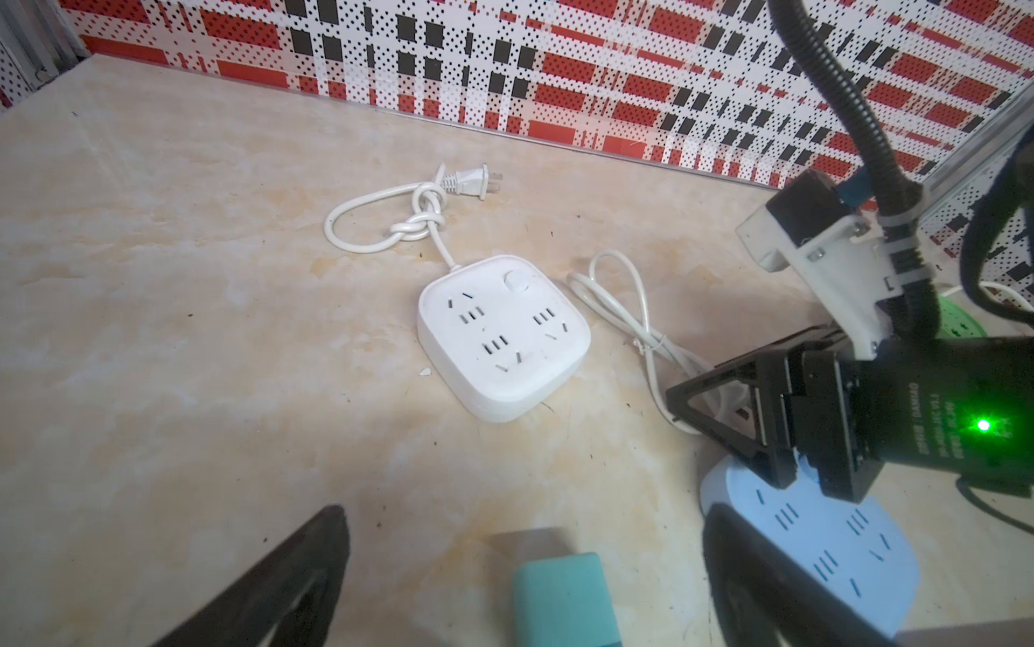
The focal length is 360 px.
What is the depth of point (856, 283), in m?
0.177
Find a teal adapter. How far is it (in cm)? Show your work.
Location: (561, 599)
Endpoints: (513, 602), (610, 599)
Span in the image = sqrt((610 - 513)**2 + (602 - 599)**2) = 97 px
Actual span ~ 4.3 cm
Distance from the camera = focal length * actual span / span in the image = 360 * 4.3 / 97 = 16.0 cm
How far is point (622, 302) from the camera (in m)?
0.321
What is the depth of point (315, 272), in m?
0.260
